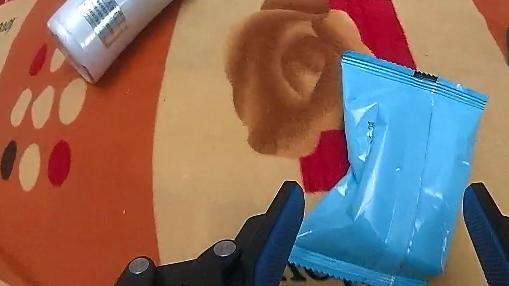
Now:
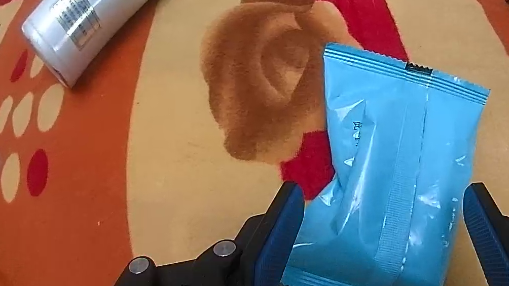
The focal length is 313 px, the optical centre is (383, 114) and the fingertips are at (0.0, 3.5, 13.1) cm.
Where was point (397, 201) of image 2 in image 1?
[405, 193]
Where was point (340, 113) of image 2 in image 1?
[356, 114]
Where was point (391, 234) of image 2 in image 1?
[399, 222]
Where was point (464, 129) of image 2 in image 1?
[465, 131]
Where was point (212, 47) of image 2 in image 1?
[234, 49]
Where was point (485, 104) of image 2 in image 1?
[485, 109]
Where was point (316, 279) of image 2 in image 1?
[331, 261]
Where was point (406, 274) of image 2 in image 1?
[412, 257]
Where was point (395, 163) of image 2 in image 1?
[404, 160]
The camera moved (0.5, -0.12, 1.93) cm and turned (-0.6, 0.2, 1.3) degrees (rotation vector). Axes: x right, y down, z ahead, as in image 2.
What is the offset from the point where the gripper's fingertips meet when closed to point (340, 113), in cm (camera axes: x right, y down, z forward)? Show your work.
Match in image 1: (356, 114)
Lens distortion: small
With the camera's turn undone = (356, 114) rotated by (0.6, -0.2, -1.3) degrees = (355, 111)
Shift in x = 355 - 340 = 15 px
Pixels from centre = 355 - 383 = -28 px
Depth = (focal length * move right - pixels from centre * move ahead) / shift = (313 * 0.5 - (-28) * 1.93) / 15 = (156.5 - (-54.04)) / 15 = 210.54 / 15 = 14.0 cm
Right of the camera = (x - centre x) * depth / focal length = (340 - 383) * 14.0 / 313 = -1.9 cm
Down from the camera = (y - centre y) * depth / focal length = (113 - 114) * 14.0 / 313 = 0.0 cm
From the fingertips = (right, down, depth) - fingertips = (-1.9, 0.0, 14.0) - (0.0, 3.5, 13.1) = (-1.9, -3.5, 0.9) cm
If I closed now, would that point be between the fingertips? no
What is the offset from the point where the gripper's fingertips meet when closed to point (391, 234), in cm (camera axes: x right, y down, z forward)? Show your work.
Match in image 1: (399, 222)
Lens distortion: too large to triangulate
Depth by eye: about 12.4 cm
Right of the camera: about 0.3 cm
Down from the camera: about 5.0 cm
From the fingertips = (right, down, depth) - fingertips = (0.3, 5.0, 12.4) - (0.0, 3.5, 13.1) = (0.3, 1.5, -0.7) cm
If I closed now, would that point be between the fingertips? maybe
